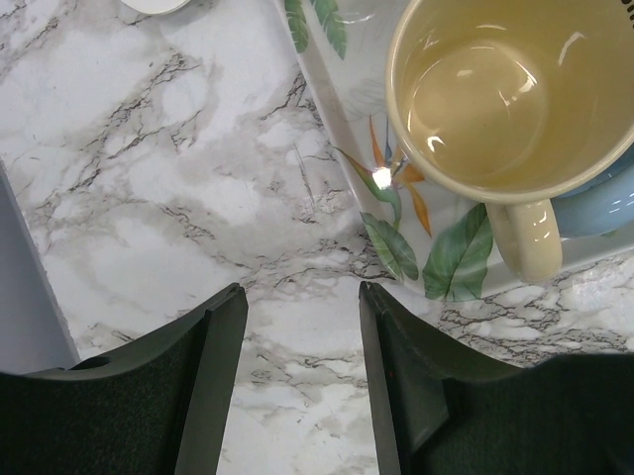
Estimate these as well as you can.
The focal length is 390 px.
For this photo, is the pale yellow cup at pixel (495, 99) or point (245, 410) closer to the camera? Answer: pale yellow cup at pixel (495, 99)
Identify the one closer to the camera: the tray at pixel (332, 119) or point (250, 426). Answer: tray at pixel (332, 119)
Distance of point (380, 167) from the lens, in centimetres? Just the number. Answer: 22.5
